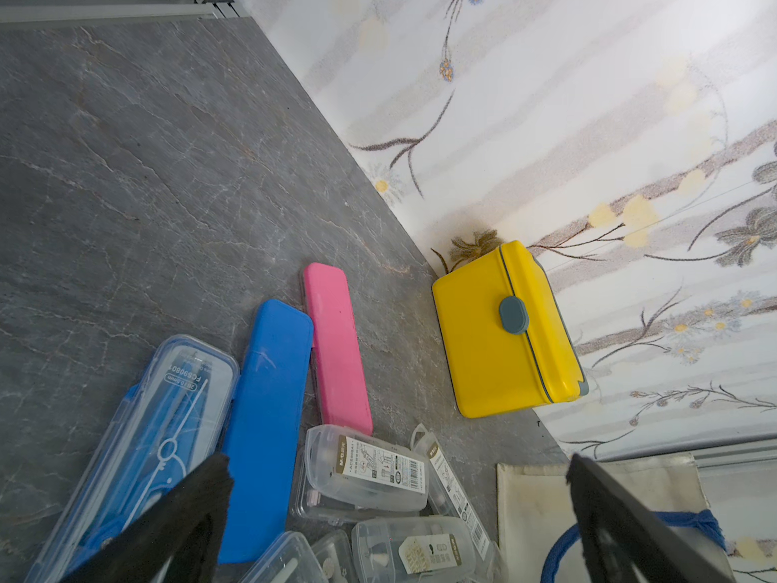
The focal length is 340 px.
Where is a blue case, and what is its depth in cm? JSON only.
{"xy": [258, 448], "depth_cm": 21.6}
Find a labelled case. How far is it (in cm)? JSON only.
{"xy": [368, 473], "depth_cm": 25.2}
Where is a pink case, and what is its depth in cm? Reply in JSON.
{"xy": [338, 371], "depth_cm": 29.7}
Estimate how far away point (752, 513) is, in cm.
66.8
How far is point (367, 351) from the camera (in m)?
0.36
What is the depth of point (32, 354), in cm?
16.1
